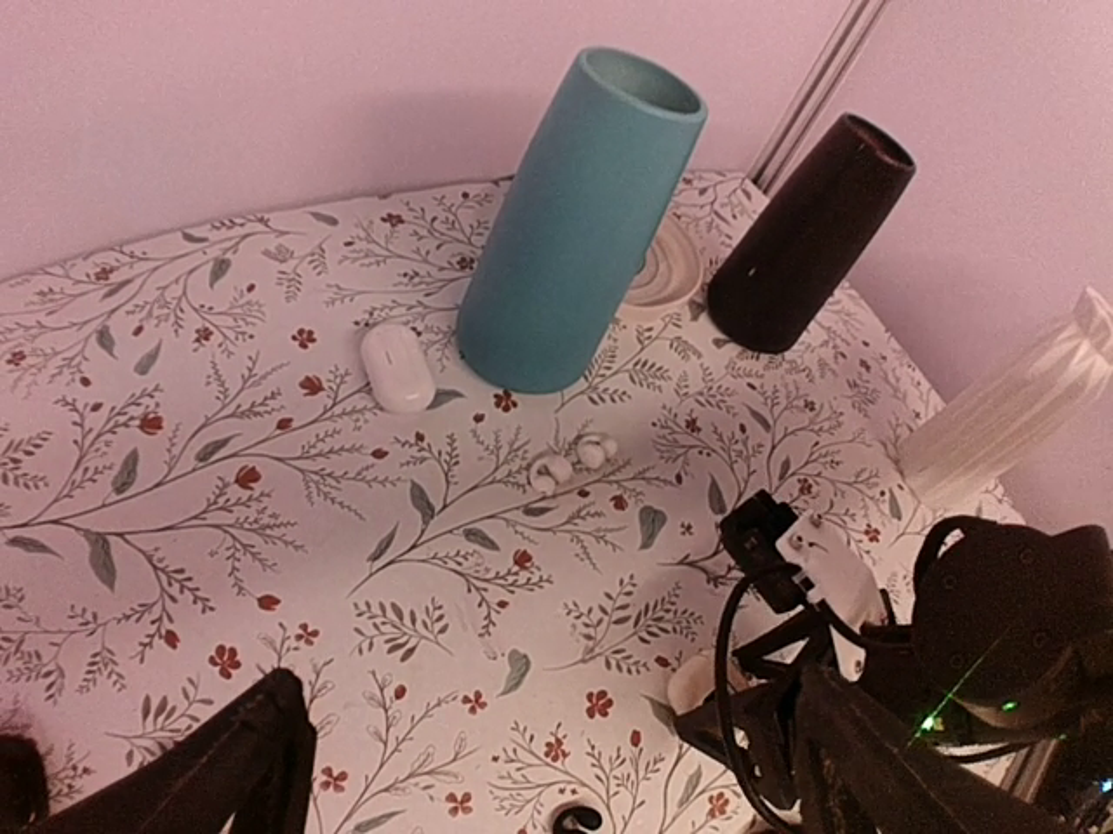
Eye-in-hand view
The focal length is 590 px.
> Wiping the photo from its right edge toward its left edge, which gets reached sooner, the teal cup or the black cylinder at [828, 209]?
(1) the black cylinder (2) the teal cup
(1)
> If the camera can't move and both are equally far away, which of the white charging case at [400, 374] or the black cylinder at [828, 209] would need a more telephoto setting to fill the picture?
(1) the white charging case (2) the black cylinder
(1)
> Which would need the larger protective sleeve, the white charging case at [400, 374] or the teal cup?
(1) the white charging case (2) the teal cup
(2)
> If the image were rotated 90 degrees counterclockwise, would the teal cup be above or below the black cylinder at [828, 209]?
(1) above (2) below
(2)
